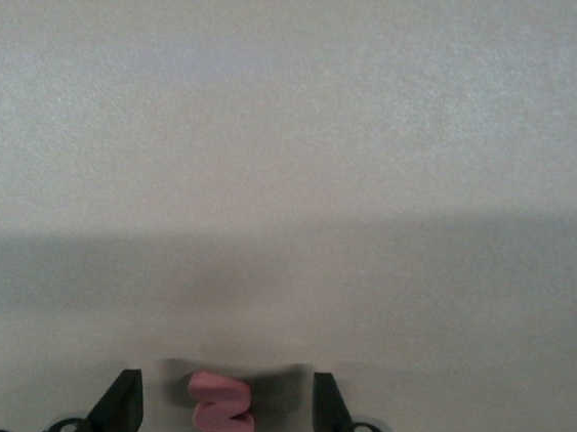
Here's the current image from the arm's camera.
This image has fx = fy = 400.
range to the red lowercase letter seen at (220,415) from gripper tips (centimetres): 0.7
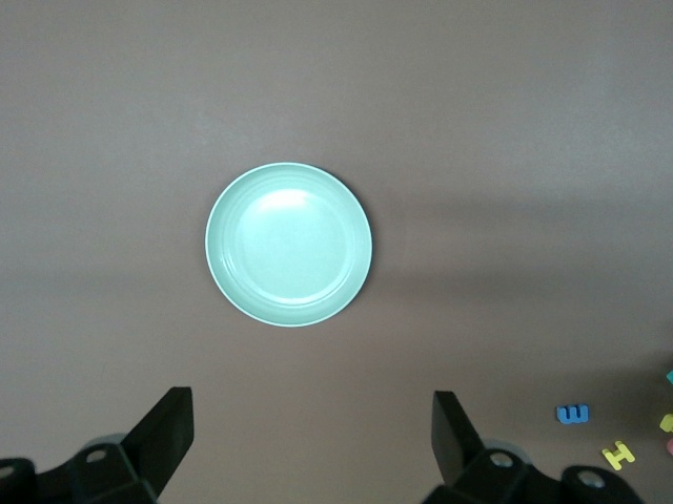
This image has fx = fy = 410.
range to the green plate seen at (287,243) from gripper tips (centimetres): 35.6
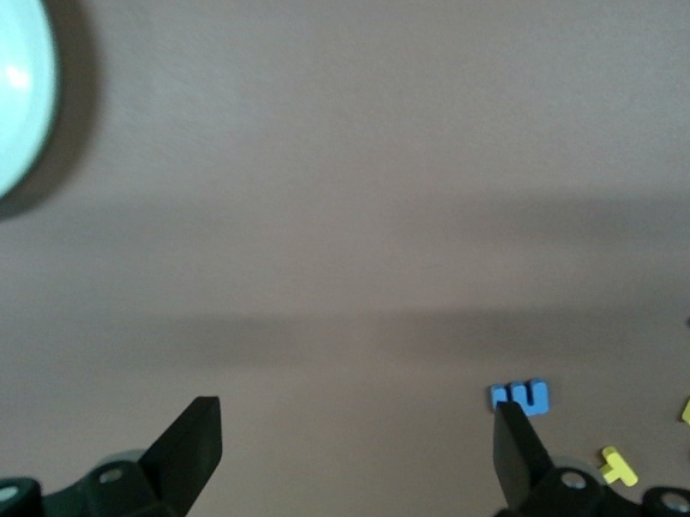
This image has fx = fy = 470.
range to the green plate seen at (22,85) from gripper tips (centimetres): 27.9
